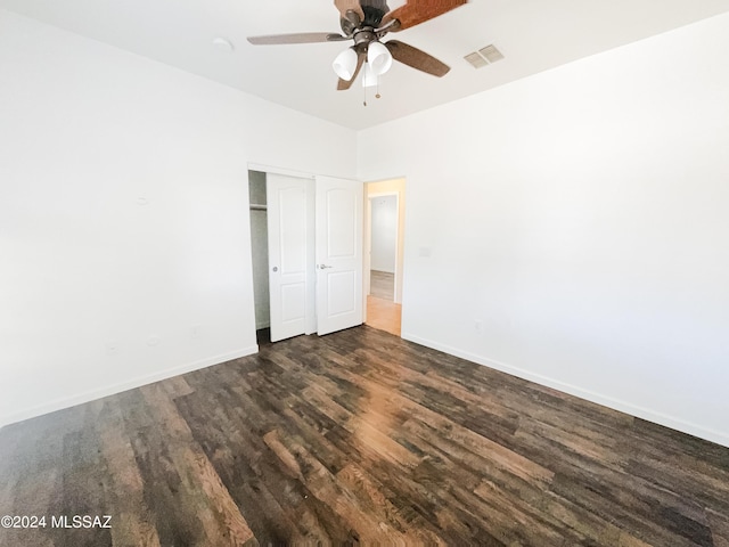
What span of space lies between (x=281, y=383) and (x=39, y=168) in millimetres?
2567

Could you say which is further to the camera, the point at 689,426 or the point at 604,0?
the point at 689,426

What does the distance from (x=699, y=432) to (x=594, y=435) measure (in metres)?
0.78

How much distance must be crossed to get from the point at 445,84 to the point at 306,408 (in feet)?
10.8

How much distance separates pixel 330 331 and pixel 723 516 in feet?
11.8

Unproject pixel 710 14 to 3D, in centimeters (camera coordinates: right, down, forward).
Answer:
(228, -171, 191)

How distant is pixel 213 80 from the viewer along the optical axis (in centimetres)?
291

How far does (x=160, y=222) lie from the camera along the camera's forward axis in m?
2.73

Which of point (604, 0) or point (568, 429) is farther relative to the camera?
point (568, 429)

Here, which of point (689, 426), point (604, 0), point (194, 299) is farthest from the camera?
point (194, 299)

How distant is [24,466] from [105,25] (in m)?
3.06

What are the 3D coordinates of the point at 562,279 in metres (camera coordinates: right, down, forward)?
(1.82, 0.06, 2.67)

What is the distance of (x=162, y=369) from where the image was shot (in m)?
2.85

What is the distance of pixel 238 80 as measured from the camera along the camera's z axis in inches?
114

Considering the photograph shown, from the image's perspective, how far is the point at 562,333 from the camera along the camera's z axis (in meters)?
2.71

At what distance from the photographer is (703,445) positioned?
2.07 meters

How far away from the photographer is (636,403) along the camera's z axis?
7.80 ft

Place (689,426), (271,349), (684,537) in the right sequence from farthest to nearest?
(271,349) → (689,426) → (684,537)

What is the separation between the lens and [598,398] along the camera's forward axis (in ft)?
8.32

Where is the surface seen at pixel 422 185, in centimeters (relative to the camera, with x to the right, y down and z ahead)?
(72, -111, 363)

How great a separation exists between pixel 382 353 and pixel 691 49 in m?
3.59

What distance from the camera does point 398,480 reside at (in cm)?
173

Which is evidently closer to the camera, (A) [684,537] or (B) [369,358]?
(A) [684,537]
